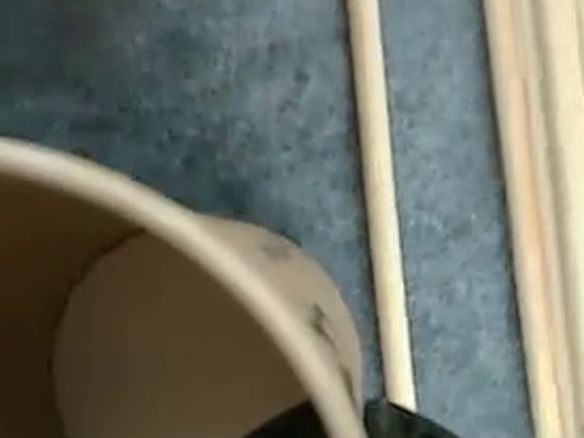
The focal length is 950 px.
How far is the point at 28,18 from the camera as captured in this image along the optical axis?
203mm

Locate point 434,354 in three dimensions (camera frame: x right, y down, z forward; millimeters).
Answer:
(28, 27, 191)

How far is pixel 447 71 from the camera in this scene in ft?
0.622

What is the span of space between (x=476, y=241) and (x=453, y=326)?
18mm

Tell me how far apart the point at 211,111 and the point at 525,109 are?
6.3 centimetres

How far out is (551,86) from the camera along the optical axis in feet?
0.599

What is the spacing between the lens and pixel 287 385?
0.601 ft

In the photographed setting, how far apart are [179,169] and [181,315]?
1.23 inches

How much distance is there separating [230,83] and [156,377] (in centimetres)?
5.9

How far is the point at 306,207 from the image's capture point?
0.194 m

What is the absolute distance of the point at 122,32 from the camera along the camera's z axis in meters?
0.200

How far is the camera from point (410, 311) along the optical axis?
0.191 meters

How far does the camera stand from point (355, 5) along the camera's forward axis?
0.621ft

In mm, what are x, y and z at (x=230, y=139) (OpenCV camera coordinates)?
(-12, -16, 196)

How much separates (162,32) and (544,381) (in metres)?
0.104

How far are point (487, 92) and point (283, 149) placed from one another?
42 millimetres

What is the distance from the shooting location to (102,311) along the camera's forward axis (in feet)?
0.613

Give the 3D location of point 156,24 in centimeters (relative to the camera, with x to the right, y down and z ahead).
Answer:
(-2.7, -3.9, 19.9)
